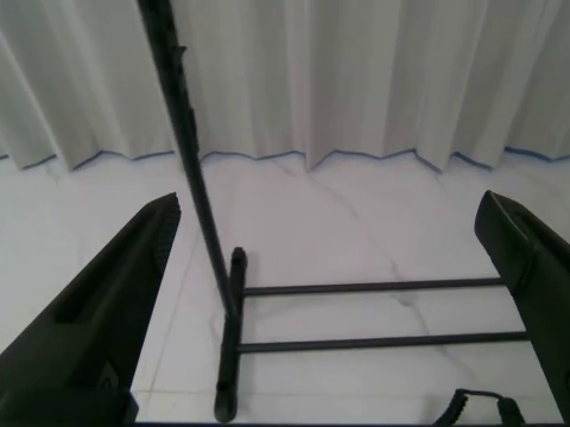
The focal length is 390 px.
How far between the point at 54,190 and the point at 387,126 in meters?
1.076

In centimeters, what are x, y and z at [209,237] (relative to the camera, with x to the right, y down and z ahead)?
(-11.0, 3.6, 57.5)

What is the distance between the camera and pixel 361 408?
71.3 centimetres

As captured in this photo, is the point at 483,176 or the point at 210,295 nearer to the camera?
the point at 210,295

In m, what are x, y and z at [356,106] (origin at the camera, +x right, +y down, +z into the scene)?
(0.227, -0.336, 1.189)

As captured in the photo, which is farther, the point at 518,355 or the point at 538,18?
the point at 538,18

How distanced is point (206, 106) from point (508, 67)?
2.937 feet

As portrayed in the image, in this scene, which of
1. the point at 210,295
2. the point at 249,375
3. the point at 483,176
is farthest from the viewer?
the point at 483,176

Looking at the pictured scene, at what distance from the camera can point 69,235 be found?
1.080 meters

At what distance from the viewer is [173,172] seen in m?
1.270

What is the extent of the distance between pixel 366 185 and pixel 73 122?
37.97 inches

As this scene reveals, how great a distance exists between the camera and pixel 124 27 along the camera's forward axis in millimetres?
1039

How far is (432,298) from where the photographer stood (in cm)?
87.8

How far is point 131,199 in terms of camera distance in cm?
118.5

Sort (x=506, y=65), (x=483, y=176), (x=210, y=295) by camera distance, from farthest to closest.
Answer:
(x=483, y=176), (x=506, y=65), (x=210, y=295)

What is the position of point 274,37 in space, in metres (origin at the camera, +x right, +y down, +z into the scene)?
(-0.025, -0.487, 1.056)

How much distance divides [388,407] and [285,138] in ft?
2.811

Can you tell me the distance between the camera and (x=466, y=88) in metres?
1.073

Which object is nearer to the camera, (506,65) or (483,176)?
(506,65)

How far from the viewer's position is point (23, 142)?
1.262 metres

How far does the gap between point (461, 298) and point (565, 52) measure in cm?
75.9

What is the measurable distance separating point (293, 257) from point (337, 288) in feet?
0.493

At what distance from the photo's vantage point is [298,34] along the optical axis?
1.018m
